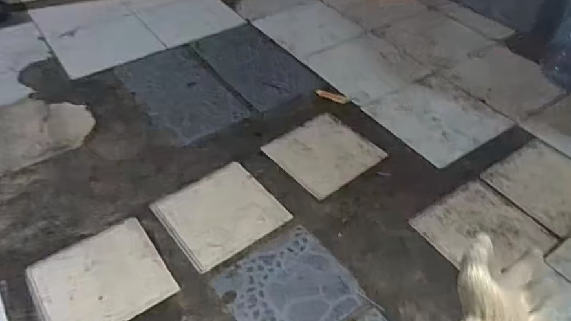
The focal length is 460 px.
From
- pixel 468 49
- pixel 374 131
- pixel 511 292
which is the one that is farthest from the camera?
pixel 468 49

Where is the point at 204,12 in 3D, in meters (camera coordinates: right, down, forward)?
(-0.380, -0.710, 2.291)

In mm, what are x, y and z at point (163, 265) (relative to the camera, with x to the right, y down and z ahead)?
(-317, 279, 1257)

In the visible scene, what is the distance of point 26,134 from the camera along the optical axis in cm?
170.0

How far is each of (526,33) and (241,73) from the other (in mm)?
1375

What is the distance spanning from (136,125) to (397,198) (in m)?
0.943

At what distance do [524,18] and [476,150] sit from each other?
1.039m

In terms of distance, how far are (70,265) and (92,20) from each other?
1528 mm

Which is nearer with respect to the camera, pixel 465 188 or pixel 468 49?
pixel 465 188

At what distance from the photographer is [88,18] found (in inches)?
95.18

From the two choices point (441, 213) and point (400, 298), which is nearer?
point (400, 298)

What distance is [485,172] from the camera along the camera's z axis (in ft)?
4.683

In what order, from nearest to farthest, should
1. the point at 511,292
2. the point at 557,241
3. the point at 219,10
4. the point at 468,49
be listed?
the point at 511,292, the point at 557,241, the point at 468,49, the point at 219,10

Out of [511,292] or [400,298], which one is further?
[400,298]

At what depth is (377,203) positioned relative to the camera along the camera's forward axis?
1.370m

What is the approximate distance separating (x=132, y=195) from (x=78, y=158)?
0.289m

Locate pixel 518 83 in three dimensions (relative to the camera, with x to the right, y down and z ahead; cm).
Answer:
(94.3, -31.1, 180.3)

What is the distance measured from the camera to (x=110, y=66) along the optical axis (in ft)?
6.637

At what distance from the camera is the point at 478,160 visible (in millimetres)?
1449

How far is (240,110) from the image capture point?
5.607 ft

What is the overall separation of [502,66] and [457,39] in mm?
366

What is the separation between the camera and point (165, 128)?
1677 mm

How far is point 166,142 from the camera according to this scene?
1.632 m
